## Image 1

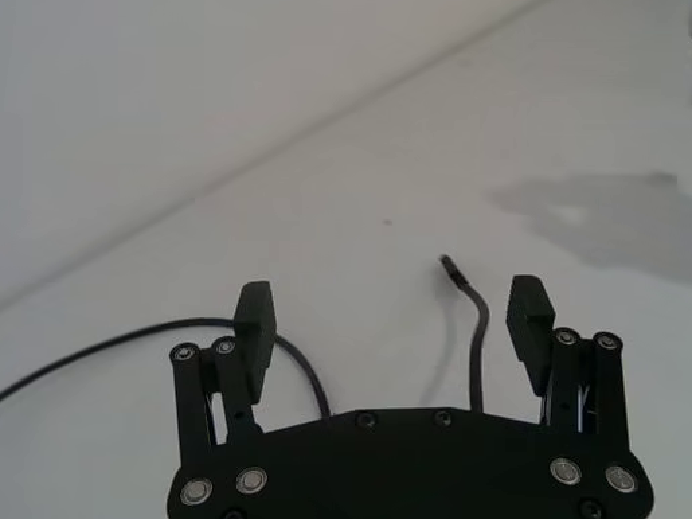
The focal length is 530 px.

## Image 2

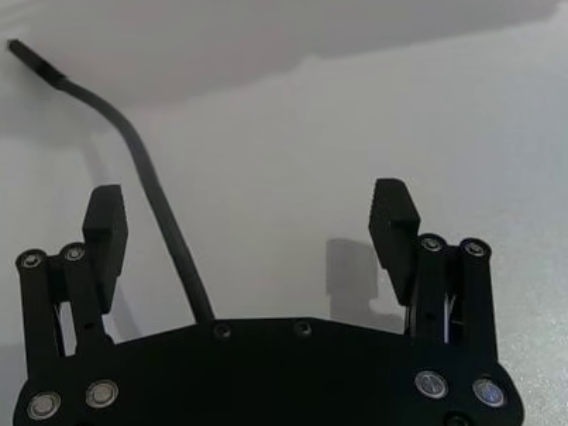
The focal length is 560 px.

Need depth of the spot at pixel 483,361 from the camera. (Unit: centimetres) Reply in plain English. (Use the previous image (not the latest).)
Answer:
About 32.8 cm from the camera.
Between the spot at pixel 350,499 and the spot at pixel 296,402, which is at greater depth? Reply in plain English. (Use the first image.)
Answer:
It would be the spot at pixel 296,402.
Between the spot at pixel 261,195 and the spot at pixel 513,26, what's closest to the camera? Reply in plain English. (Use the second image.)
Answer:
Should be the spot at pixel 261,195.
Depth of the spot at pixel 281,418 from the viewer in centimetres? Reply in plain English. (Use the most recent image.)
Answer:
It's about 10.7 cm away.
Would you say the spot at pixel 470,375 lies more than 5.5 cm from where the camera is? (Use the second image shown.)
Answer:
yes
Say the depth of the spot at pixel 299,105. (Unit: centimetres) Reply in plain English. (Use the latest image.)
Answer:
Its depth is about 25.8 cm.
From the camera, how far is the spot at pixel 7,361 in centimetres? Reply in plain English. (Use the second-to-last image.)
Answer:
Approximately 42.0 cm.
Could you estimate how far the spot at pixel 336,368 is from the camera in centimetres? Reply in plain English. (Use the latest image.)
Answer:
Maybe 11.7 cm.
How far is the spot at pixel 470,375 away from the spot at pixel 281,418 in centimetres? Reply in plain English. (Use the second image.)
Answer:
They're about 3.9 cm apart.
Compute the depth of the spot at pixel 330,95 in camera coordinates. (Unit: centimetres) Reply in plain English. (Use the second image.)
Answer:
The camera is 25.9 cm from the spot at pixel 330,95.
